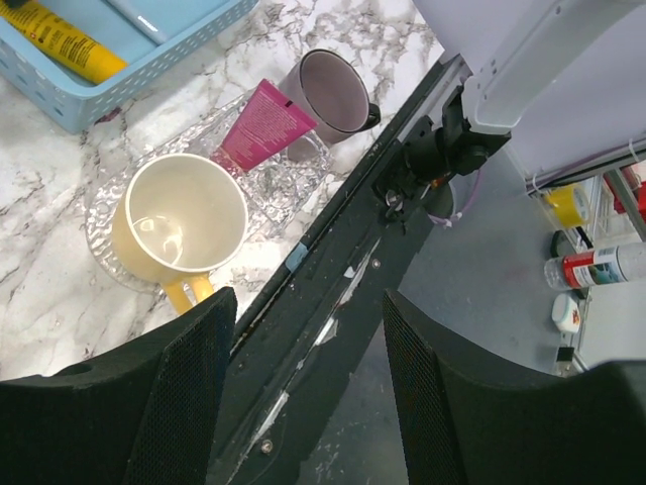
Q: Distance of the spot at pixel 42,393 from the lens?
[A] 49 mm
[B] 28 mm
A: A
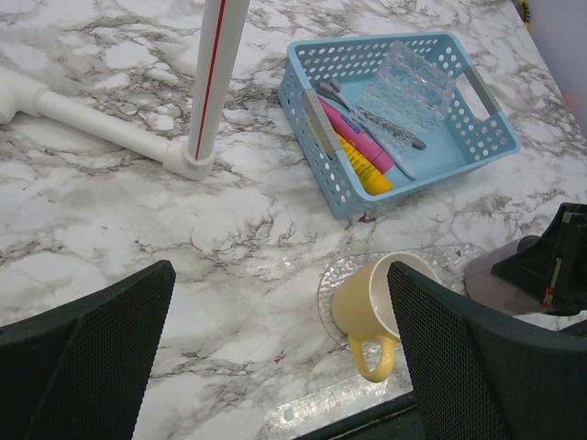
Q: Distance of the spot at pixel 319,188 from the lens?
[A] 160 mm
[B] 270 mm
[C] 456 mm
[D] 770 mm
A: C
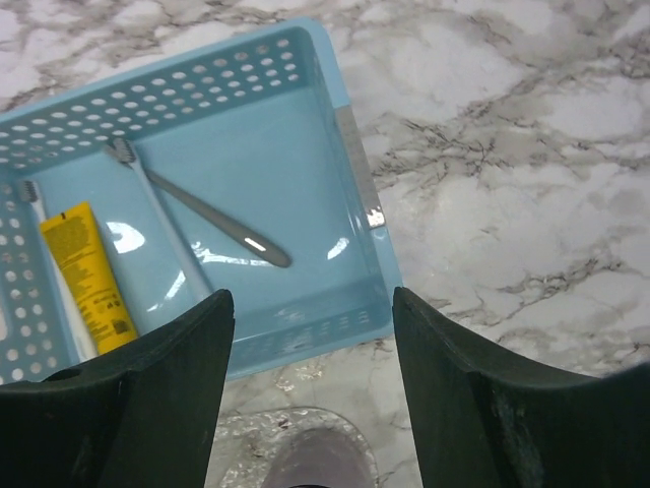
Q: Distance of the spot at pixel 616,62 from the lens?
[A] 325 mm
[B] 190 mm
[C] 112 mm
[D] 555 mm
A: A
